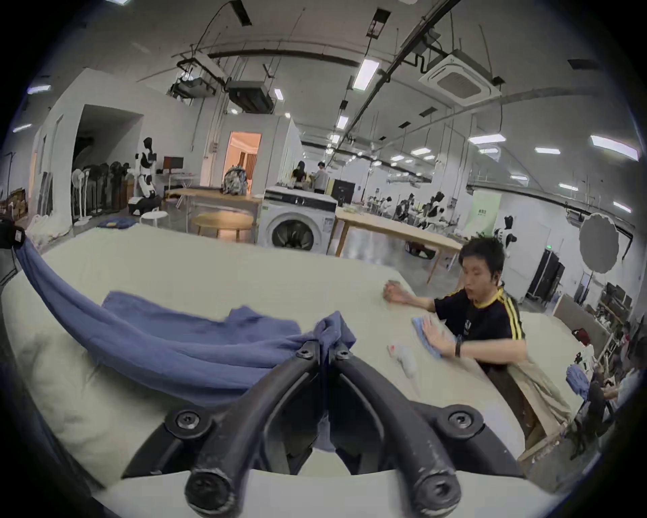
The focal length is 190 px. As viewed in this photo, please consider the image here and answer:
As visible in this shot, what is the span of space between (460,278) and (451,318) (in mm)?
1618

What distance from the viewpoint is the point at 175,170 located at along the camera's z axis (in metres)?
4.103

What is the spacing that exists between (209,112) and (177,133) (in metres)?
1.204

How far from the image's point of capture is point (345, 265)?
102.2 cm

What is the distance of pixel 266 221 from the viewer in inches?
58.37

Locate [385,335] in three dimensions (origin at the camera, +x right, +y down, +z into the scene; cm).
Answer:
(19.3, 23.8, 54.7)

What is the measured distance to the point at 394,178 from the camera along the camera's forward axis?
746.2 cm

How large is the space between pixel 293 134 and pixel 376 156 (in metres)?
3.792

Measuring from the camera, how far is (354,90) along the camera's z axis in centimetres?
544.1

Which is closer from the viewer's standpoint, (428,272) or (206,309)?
(206,309)

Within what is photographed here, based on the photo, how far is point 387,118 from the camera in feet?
22.639

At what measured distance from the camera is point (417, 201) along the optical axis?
6.485m

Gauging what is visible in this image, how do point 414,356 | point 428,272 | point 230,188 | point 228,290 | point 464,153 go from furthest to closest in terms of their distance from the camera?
point 464,153 → point 428,272 → point 230,188 → point 228,290 → point 414,356

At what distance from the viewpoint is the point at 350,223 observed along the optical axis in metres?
1.536

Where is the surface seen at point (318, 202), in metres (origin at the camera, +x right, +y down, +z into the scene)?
(-0.038, -0.442, 1.448)

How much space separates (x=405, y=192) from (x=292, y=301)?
7661 millimetres

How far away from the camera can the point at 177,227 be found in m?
2.593

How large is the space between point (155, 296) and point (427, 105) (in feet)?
28.047

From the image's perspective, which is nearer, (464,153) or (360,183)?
(464,153)

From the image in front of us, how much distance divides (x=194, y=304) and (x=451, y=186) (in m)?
7.216

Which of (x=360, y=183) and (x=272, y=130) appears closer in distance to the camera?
(x=272, y=130)

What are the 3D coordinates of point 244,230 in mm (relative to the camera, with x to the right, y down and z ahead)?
(-758, -273, 1721)

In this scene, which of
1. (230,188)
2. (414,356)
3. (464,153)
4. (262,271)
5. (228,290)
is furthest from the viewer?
(464,153)
